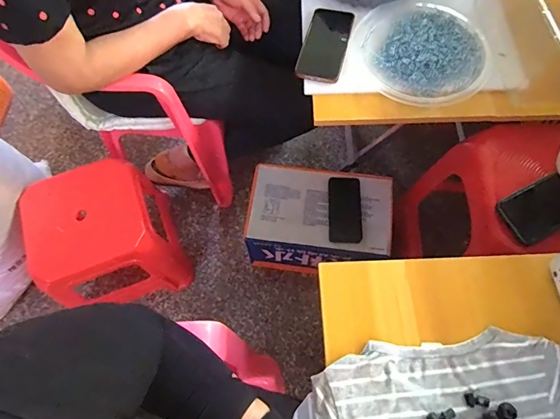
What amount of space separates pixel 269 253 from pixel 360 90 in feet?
1.560

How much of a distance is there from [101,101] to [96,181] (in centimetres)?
19.5

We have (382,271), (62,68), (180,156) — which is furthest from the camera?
(180,156)

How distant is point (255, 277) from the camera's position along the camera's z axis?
105.4 centimetres

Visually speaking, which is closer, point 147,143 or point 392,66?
point 392,66

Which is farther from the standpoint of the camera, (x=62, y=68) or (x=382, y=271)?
(x=62, y=68)

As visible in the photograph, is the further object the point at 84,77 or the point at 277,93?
the point at 277,93

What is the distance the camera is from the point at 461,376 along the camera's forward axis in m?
0.441

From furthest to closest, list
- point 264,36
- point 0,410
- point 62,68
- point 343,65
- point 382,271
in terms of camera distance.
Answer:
point 264,36, point 343,65, point 62,68, point 382,271, point 0,410

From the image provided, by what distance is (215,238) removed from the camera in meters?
1.100

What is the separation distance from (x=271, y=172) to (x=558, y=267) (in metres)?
0.624

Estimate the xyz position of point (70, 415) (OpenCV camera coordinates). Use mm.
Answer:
(-114, 112, 213)

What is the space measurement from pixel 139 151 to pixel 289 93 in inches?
22.79

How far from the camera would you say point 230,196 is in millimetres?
1091

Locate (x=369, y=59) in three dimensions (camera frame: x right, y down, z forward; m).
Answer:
(0.156, -0.263, 0.677)

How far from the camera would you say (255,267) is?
1058 millimetres

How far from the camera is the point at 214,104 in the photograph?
82.6 centimetres

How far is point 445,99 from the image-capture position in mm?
631

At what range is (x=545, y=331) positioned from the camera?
18.01 inches

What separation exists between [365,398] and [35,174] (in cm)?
90.0

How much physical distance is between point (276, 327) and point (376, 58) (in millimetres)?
678

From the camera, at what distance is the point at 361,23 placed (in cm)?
69.6

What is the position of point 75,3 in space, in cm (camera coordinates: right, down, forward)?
(-31.7, -31.9, 60.0)
